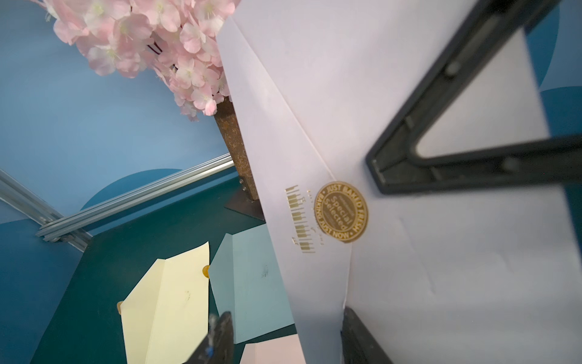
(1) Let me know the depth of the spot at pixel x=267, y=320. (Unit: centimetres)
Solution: 33.5 cm
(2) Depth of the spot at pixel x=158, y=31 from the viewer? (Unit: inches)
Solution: 9.3 in
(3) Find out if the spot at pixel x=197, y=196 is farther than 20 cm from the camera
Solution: yes
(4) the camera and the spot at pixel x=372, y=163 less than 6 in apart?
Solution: yes
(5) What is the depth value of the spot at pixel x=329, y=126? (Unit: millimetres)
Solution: 85 mm
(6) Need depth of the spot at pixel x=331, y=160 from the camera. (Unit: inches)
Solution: 3.4 in
